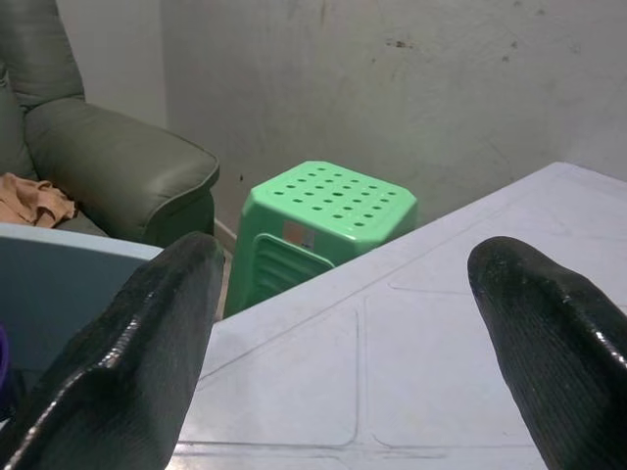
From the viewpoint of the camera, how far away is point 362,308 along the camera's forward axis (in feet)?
0.827

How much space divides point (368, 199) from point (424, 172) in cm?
17.7

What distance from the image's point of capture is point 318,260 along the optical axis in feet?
2.171

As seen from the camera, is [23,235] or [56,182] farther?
[56,182]

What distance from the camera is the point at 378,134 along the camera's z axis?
34.87 inches

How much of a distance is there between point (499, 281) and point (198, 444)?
0.446ft

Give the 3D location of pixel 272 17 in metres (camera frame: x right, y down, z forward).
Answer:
(-0.101, -0.530, 0.996)

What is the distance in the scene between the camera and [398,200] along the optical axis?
75.9cm

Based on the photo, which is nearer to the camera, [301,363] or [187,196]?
[301,363]

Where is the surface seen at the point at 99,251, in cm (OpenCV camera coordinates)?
(-23.1, 2.4, 42.9)

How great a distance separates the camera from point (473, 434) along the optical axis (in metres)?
0.184

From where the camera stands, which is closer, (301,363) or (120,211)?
(301,363)

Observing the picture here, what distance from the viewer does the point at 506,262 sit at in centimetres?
8.7

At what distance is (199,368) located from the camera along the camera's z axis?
0.281ft

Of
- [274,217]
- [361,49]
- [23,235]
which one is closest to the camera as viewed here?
[23,235]

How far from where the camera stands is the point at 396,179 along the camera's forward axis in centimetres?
88.6

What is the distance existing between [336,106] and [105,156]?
521 millimetres

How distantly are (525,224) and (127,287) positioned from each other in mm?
428

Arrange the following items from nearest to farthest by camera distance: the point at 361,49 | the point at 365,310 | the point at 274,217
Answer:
the point at 365,310, the point at 274,217, the point at 361,49

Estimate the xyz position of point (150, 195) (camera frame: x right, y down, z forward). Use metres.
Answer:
(-0.322, -0.066, 0.787)

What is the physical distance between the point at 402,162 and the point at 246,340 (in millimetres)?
724

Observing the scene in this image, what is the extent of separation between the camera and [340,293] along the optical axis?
0.261m

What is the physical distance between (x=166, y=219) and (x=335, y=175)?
1.156 ft
